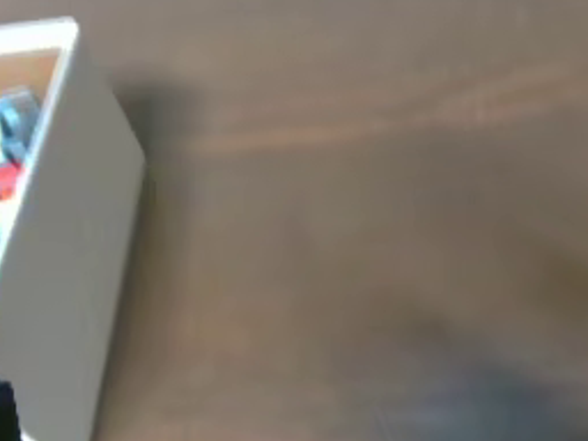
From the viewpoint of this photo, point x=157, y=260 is 40 cm away.
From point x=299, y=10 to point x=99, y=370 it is 27 cm.
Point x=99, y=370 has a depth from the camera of 36 cm.
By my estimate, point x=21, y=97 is 37 cm from the camera.
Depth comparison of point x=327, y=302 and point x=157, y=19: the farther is point x=157, y=19.
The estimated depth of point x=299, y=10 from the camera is 50 cm.
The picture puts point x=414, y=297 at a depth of 35 cm.
